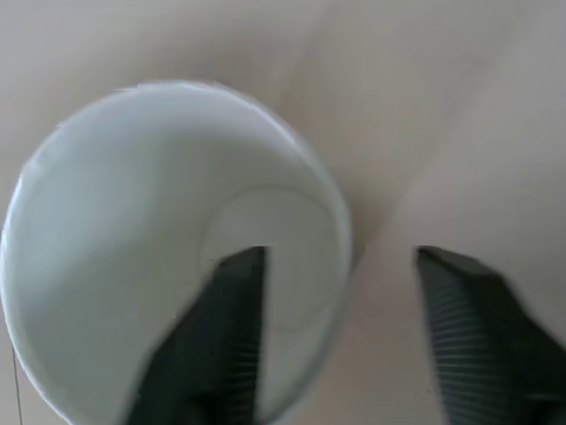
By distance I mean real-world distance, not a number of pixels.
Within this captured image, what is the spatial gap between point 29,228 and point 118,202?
0.074ft

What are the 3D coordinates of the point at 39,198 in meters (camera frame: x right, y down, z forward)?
(-0.056, -0.003, 0.109)

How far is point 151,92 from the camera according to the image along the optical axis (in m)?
0.095

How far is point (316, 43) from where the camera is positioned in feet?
0.567

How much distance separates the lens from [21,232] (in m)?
0.107

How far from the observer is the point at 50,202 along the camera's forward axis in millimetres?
111

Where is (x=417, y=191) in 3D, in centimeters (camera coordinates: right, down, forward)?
(4.4, -0.7, 15.3)

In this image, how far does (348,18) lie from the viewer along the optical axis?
0.559 ft

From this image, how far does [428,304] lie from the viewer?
0.314ft

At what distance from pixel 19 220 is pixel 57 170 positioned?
0.014 meters

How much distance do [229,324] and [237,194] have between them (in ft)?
0.285

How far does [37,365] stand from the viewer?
0.341 feet

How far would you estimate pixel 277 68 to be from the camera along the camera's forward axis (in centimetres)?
17.6

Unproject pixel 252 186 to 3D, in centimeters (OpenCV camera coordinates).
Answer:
(-1.0, -0.8, 15.1)

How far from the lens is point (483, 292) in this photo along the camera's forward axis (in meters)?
0.075
